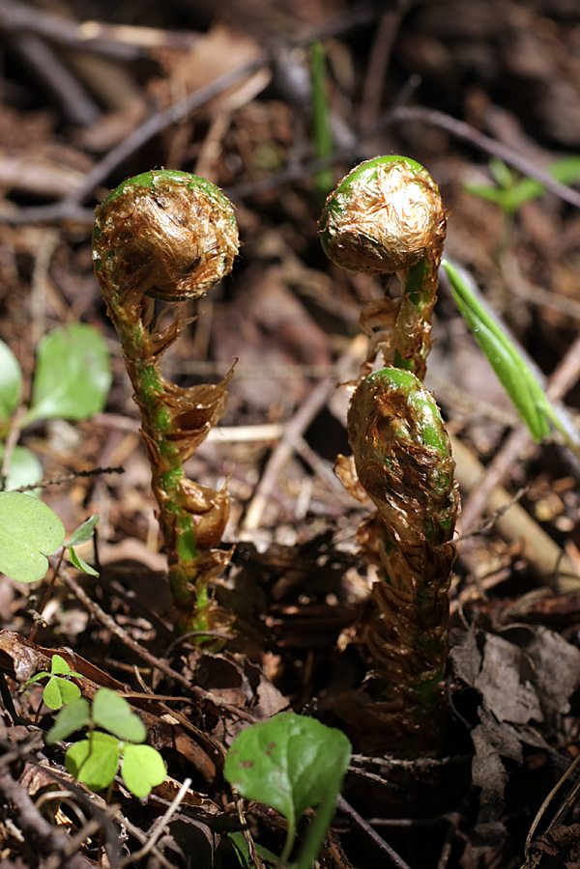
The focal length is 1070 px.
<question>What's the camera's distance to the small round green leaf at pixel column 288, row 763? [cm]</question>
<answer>Somewhere near 15.4 cm.</answer>
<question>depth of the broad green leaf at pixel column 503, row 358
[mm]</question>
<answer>Its depth is about 193 mm.</answer>
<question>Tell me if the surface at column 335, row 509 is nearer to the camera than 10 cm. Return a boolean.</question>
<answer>False</answer>
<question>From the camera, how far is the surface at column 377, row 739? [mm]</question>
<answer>It's roughly 188 mm from the lens.</answer>
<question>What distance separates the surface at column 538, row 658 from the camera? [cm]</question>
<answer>20.0 cm from the camera.</answer>
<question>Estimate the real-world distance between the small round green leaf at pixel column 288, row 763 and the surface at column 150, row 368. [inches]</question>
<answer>Looks like 2.5 in.</answer>
